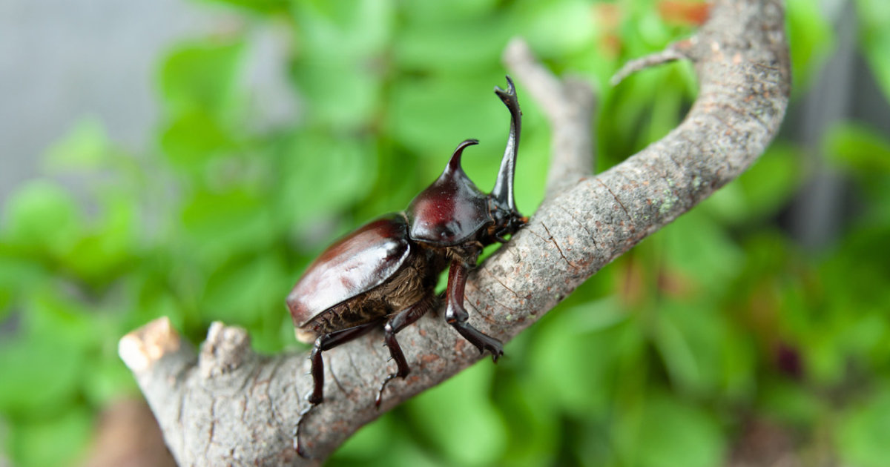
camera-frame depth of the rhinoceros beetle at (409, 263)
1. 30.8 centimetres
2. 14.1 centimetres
2
